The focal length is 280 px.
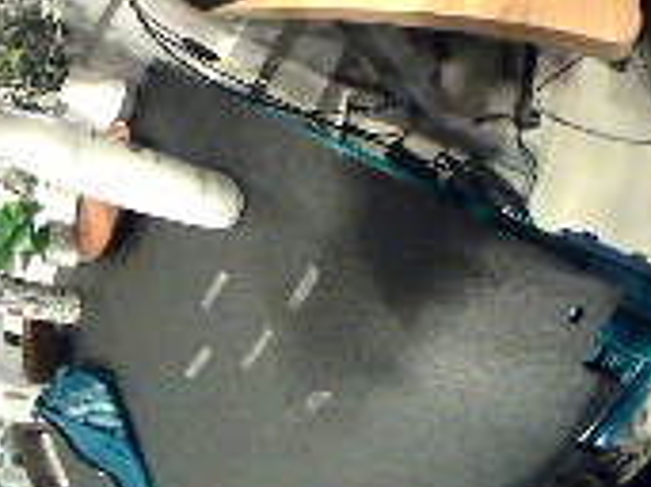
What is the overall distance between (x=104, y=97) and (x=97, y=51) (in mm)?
165

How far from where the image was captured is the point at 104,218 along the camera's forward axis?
40.0 centimetres

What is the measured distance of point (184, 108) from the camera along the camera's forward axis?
352 millimetres

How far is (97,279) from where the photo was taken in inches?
17.73

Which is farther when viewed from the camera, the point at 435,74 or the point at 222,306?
the point at 435,74

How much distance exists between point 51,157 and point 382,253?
0.776ft

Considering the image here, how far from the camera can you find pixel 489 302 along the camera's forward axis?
0.563ft

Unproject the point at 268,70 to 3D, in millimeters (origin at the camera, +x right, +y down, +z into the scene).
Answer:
(-162, -514, 744)

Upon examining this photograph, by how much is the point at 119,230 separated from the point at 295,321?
0.369 m

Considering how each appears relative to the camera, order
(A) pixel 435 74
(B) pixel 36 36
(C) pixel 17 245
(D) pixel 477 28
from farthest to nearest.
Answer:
1. (A) pixel 435 74
2. (C) pixel 17 245
3. (B) pixel 36 36
4. (D) pixel 477 28

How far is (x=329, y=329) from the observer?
222 millimetres

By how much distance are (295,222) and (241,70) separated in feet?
2.202

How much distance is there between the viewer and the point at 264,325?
0.822ft

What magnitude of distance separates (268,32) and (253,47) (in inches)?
2.79

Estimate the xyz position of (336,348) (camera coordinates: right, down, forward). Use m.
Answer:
(0.010, 0.076, 0.219)

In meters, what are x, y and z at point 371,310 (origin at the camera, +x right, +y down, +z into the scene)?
(0.031, 0.046, 0.208)

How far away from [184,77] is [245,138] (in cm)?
22.2

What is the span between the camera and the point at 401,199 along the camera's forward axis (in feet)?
0.648

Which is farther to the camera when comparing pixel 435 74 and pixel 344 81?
pixel 344 81

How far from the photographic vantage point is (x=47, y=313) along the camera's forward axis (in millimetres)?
426

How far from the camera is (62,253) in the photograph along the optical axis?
442 millimetres

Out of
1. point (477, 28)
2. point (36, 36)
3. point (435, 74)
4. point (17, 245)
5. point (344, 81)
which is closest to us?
point (477, 28)
